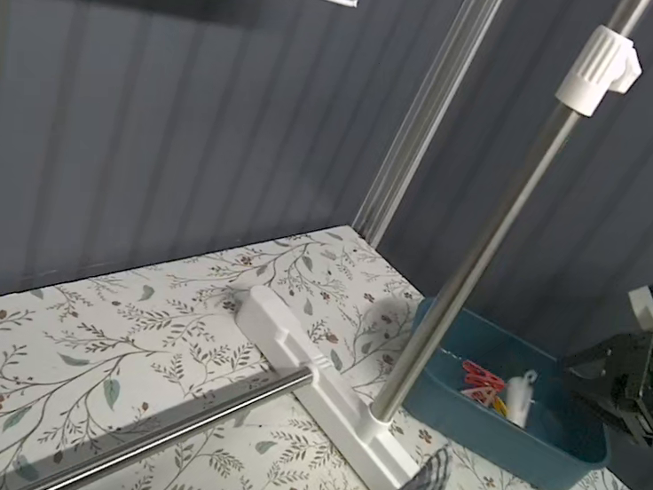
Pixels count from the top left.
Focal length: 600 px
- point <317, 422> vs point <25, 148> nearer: Point <25, 148>
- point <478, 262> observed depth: 46.2 cm
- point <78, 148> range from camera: 53.1 cm
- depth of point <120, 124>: 54.6 cm
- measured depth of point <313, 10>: 62.2 cm
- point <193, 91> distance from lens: 58.2 cm
